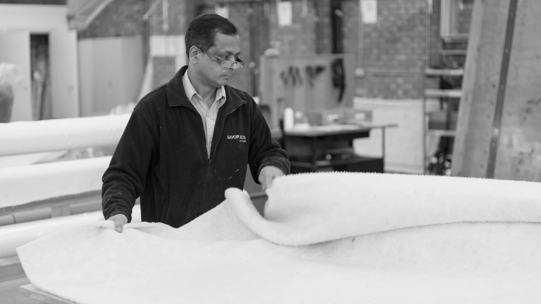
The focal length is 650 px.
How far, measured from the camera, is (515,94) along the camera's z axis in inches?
147

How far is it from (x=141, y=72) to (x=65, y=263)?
30.8 feet

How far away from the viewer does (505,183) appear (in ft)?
5.71

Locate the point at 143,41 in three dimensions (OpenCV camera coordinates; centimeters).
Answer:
(-214, -187, 1090)

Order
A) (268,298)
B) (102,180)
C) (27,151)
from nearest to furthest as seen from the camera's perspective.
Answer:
(268,298)
(102,180)
(27,151)

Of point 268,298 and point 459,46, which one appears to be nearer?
point 268,298

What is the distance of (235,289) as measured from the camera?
4.98 ft

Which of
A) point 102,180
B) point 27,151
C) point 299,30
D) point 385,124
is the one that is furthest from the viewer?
point 299,30

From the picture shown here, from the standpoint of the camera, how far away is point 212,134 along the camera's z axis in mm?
2139

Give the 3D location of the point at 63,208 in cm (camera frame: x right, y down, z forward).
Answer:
(-110, 30, 343)

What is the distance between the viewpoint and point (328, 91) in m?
7.98

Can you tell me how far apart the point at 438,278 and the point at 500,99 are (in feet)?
8.35

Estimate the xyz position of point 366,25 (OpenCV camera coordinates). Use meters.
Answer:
(1.37, -1.81, 9.20)

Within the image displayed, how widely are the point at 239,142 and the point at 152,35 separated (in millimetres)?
9008

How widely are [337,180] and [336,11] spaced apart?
8.09 metres

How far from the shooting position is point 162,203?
2.16m

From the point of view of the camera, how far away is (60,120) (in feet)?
10.8

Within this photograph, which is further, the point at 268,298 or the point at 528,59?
the point at 528,59

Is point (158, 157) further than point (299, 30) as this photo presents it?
No

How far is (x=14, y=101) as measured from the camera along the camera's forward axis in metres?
5.52

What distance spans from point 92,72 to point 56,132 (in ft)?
24.2

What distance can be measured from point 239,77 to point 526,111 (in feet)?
25.3

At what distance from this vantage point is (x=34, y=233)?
306 centimetres
